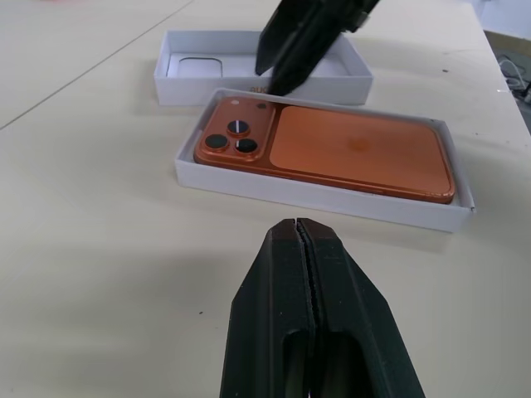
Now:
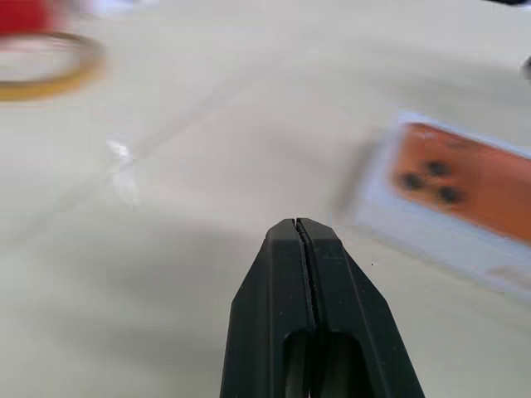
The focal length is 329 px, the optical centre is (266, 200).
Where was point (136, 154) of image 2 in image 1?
out of view
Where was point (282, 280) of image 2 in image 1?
on the gripper
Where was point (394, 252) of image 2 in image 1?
[219, 199]
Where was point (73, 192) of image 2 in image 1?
out of view
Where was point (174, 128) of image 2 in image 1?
[6, 130]
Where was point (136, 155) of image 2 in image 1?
out of view
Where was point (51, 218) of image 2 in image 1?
out of view
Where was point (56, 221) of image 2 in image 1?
out of view
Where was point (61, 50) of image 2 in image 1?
out of view
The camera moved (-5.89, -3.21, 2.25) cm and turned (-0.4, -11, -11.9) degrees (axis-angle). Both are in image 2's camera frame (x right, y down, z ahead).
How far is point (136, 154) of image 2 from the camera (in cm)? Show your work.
In image 1: out of view, so can't triangulate
Depth by eye ≈ 22.1 cm
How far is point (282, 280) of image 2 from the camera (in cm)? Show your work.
In image 1: it moves with the camera, so can't triangulate
Depth by eye ≈ 6.5 cm
